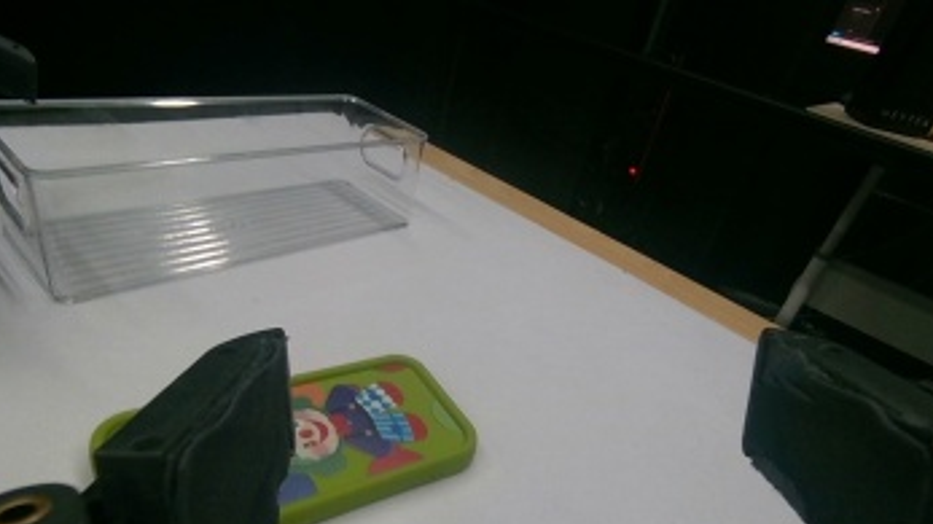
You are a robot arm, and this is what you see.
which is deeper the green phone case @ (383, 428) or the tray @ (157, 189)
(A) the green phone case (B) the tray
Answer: (B)
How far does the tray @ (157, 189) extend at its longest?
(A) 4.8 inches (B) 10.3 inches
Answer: (B)
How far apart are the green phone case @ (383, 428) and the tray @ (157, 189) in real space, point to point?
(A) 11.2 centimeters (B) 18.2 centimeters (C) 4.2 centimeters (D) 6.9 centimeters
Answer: (B)
